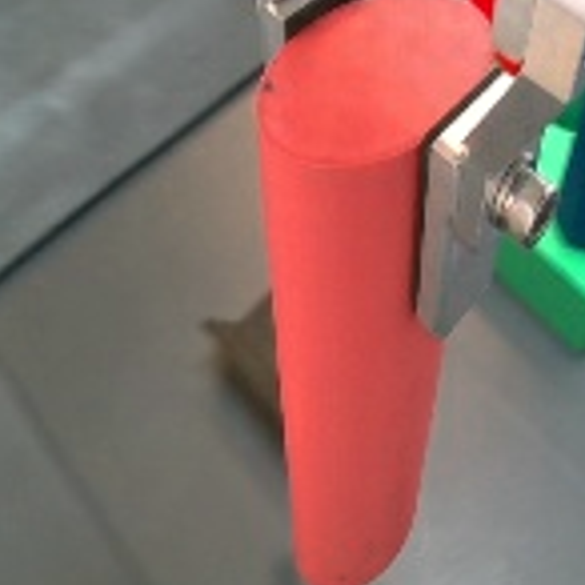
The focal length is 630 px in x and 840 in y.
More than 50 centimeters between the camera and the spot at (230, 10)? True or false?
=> true
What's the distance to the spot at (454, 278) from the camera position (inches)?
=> about 4.9 inches
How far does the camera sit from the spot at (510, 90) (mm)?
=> about 106 millimeters
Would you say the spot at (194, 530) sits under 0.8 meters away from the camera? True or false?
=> true
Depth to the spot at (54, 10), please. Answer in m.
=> about 0.570 meters
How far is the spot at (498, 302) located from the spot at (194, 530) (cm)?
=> about 26.9 centimeters
